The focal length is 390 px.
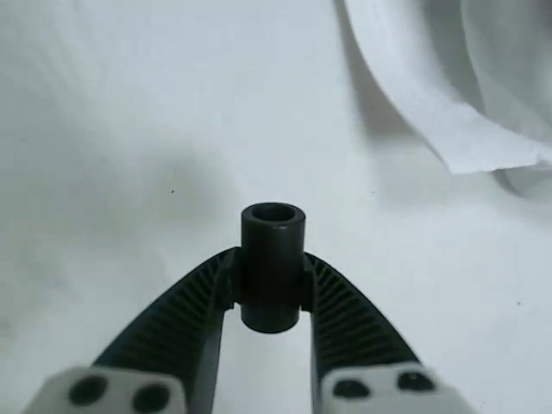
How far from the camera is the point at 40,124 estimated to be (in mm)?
153

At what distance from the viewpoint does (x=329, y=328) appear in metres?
0.10

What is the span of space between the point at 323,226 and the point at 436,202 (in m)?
0.05

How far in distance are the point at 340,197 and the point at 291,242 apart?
52mm

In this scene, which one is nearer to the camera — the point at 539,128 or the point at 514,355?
the point at 539,128

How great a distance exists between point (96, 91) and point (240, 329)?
119mm

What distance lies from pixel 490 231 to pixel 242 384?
13.6 centimetres

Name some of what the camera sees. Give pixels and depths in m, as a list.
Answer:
- black sleeve (272, 231): 0.117 m

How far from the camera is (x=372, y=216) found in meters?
0.17

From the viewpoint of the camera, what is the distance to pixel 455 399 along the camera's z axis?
73 millimetres

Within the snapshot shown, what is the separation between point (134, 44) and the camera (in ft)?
0.48

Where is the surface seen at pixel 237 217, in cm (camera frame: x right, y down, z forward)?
(-2.0, 0.5, 16.7)

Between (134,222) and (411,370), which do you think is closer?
(411,370)

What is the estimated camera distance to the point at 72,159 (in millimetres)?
157

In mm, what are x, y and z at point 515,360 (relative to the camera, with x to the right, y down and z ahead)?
(114, 75, 192)

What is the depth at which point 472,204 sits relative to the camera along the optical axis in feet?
0.55

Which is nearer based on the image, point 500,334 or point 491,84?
point 491,84

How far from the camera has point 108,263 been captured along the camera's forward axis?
17.1 cm
